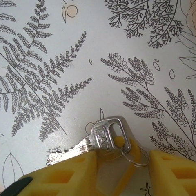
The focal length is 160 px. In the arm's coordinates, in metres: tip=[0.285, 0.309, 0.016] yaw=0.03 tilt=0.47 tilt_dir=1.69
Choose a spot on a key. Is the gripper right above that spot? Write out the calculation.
Key: at (105, 136)
Going straight down, the gripper lands at: (123, 157)
Error right in the image ~ -0.011 m
Error up in the image ~ 0.012 m
Image right, in the arm's axes = (cos(yaw), sin(yaw)) = (cos(0.03), sin(0.03)) = (1.000, 0.030)
Image up, in the arm's axes = (-sin(yaw), cos(yaw)) = (-0.030, 1.000)
Move = error right * image right + error up * image up = -0.011 * (1.000, 0.030) + 0.012 * (-0.030, 1.000) = (-0.011, 0.012) m
Goal = tip + move = (0.285, 0.309) + (-0.011, 0.012) = (0.274, 0.321) m
Distance to move = sqrt((-0.011)**2 + 0.012**2) = 0.016 m
Lined up (within 0.02 m)? 0.016 < 0.02, so yes
